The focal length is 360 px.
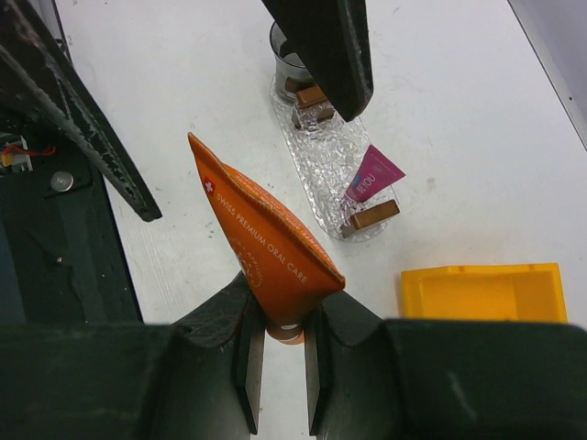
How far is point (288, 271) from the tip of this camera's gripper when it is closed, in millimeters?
77

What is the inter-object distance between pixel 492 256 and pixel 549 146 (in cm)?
20.5

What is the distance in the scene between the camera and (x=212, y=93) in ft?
1.758

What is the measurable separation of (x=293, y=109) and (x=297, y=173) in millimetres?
94

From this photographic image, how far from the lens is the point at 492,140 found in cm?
54.9

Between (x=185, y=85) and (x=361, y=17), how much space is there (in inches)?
19.81

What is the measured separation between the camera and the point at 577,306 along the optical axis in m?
0.505

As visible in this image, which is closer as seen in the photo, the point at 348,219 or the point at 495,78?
the point at 348,219

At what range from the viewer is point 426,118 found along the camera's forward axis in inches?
21.62

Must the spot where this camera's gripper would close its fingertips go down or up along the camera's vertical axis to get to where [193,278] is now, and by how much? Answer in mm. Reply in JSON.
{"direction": "down", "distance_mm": 61}

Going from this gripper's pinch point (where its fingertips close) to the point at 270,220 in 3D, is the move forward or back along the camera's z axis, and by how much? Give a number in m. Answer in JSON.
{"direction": "back", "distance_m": 0.076}

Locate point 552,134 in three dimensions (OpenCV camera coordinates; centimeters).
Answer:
(40.8, -13.2, 55.8)

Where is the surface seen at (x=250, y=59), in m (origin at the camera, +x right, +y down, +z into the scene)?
(-0.062, -0.245, 0.551)

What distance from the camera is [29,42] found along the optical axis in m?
0.063

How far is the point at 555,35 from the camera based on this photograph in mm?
591

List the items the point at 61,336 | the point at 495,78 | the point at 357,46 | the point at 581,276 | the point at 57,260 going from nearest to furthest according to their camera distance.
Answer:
1. the point at 61,336
2. the point at 357,46
3. the point at 57,260
4. the point at 581,276
5. the point at 495,78

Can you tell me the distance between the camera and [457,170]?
53.5cm

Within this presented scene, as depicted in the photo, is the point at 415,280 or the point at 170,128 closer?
the point at 415,280

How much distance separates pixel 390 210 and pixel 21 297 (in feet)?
1.576

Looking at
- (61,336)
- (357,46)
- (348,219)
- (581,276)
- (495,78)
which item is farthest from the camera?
(495,78)

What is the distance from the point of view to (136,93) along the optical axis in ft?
1.735

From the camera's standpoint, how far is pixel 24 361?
1.22 inches

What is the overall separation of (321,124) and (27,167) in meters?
0.416

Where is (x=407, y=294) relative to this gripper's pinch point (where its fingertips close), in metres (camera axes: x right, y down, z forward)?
(0.152, 0.079, 0.314)

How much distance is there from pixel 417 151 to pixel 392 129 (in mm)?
50

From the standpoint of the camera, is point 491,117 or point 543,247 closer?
point 543,247

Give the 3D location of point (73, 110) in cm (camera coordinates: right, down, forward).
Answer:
(-4.2, -2.1, 6.9)
